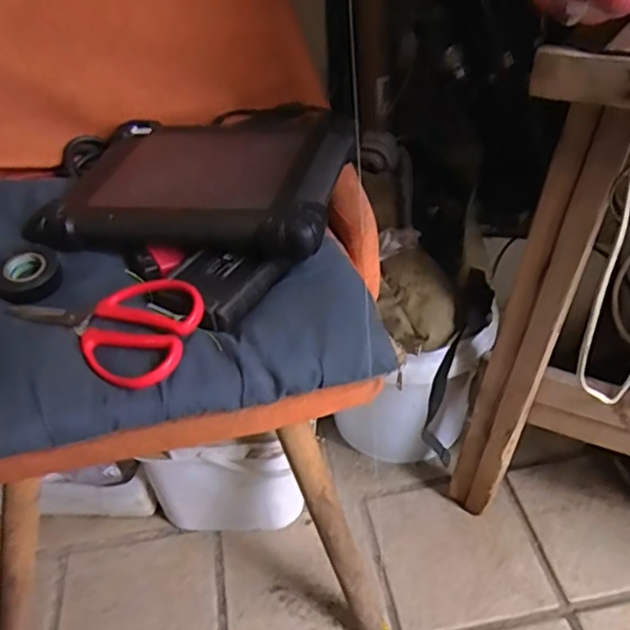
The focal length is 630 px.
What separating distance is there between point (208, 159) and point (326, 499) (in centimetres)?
38.8

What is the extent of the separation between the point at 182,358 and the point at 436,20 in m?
0.723

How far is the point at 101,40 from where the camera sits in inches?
29.61

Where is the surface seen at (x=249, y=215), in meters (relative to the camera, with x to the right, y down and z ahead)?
(-0.060, -0.090, 0.571)

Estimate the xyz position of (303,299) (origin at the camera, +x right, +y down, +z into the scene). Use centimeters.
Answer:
(-1.0, -1.3, 55.3)

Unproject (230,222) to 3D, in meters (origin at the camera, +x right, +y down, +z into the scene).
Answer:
(-0.078, -0.086, 0.580)

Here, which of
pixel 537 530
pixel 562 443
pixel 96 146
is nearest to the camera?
pixel 96 146

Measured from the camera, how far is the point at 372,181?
79.2 centimetres

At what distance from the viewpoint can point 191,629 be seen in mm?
784

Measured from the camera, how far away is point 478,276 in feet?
2.532

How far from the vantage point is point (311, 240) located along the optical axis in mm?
544

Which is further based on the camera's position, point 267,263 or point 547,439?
point 547,439

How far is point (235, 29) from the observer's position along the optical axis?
750 mm

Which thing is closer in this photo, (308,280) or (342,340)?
(342,340)

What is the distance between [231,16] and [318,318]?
429 millimetres

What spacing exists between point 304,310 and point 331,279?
44 mm

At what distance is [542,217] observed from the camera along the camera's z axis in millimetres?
642

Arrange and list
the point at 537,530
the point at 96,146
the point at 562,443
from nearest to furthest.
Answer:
the point at 96,146, the point at 537,530, the point at 562,443

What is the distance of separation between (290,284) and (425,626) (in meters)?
0.487

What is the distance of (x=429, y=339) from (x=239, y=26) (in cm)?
43.7

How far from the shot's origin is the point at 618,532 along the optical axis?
2.792ft

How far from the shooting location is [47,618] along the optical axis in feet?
2.617
